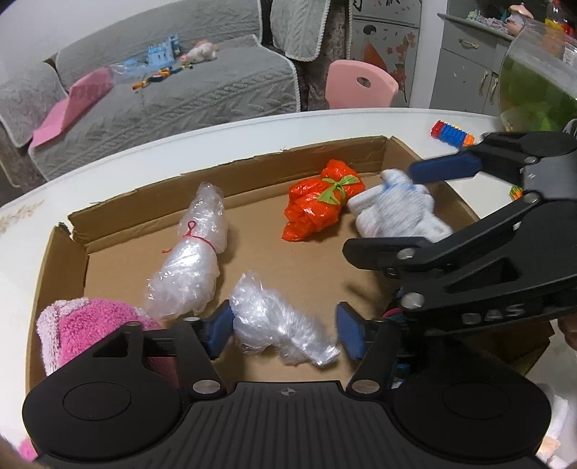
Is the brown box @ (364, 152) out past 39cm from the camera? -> Nope
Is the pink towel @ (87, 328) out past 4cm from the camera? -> Yep
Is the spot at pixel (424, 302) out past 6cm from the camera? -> Yep
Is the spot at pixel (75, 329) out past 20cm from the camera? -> Nope
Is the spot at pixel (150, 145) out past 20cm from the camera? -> Yep
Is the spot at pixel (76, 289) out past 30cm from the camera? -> Nope
